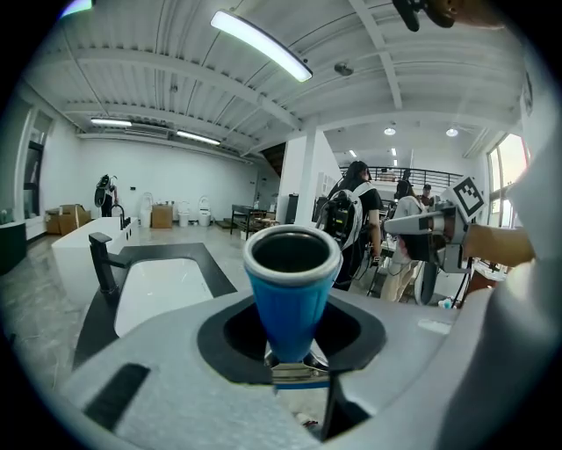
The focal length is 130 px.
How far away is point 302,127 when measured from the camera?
2.434 metres

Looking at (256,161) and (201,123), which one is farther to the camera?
(256,161)

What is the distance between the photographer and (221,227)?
424.2 cm

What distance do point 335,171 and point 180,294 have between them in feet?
17.979

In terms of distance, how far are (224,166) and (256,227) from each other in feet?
10.397

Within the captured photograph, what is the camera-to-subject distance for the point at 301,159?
135.20 inches

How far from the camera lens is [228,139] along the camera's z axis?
135.44 inches

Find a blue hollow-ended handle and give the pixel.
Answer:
(291, 282)

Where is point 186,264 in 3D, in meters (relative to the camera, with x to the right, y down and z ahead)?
(-0.453, 0.190, 0.518)

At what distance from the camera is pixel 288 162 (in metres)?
3.200

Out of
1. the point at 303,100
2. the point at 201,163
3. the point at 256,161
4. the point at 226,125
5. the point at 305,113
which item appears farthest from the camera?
the point at 256,161

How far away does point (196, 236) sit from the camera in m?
3.009

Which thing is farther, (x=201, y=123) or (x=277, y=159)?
(x=277, y=159)

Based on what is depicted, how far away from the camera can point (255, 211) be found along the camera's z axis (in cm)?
306.5

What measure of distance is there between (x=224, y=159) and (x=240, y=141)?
1472 millimetres

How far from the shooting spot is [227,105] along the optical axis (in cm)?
204.7

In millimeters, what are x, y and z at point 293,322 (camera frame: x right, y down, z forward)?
(4, 48, 55)

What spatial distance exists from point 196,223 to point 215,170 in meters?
2.041
